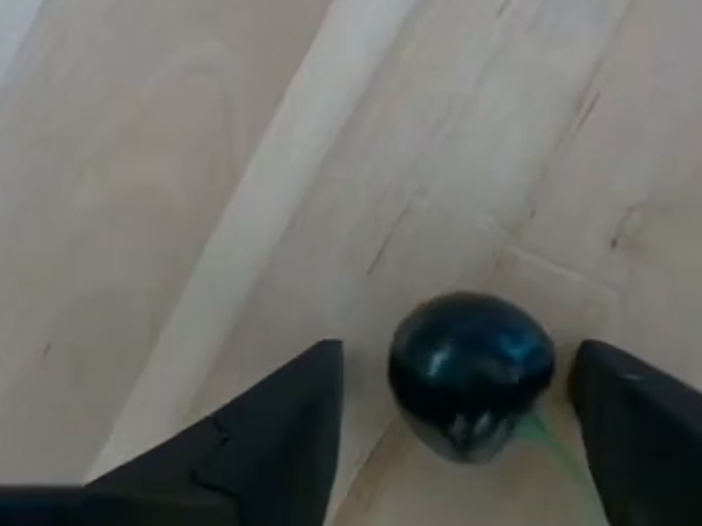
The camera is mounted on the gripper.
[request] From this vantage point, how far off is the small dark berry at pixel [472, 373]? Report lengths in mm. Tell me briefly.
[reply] About 92 millimeters.
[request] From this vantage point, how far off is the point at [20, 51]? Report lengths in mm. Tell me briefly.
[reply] About 115 millimeters.
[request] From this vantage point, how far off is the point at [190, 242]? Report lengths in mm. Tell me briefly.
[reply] About 112 millimeters.
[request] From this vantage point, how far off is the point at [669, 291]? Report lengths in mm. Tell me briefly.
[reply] About 104 millimeters.
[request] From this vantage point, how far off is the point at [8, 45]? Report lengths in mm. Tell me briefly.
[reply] About 115 millimeters.
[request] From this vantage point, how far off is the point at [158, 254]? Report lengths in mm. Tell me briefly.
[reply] About 113 millimeters.
